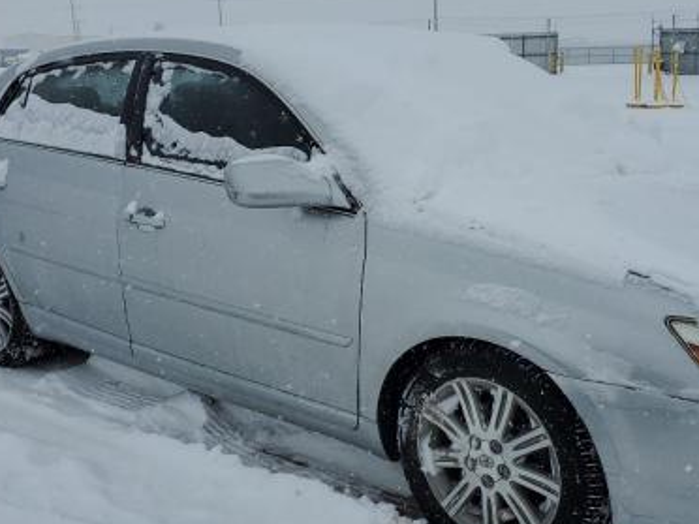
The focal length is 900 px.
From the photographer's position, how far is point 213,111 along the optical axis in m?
3.46

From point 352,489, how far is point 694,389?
146 cm

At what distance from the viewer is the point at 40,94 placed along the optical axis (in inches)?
172

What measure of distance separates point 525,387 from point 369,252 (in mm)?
679

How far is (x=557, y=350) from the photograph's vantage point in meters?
2.46

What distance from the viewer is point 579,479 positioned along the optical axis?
2.50 meters

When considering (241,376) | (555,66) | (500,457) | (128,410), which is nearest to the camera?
(500,457)

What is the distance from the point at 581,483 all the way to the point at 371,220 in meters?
1.04

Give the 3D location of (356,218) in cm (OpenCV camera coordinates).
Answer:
(2, -14, 293)

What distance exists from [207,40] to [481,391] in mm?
1760

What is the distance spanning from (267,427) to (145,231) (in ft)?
3.13

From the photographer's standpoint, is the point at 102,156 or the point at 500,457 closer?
the point at 500,457

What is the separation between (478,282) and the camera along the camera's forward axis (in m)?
2.63

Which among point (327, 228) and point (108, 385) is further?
point (108, 385)

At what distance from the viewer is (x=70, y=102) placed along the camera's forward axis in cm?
416

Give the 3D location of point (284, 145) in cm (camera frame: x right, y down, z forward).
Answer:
(-22, -40, 317)

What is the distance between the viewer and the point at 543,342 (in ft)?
8.14

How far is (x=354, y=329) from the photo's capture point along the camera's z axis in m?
2.93

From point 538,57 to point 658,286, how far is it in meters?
33.5

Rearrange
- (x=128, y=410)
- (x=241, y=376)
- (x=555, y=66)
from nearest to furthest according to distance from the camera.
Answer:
(x=241, y=376), (x=128, y=410), (x=555, y=66)

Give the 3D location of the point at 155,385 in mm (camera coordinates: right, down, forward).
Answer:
(-912, 588, 4309)

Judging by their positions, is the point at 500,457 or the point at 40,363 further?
the point at 40,363

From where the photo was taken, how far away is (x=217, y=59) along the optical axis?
3.46 metres
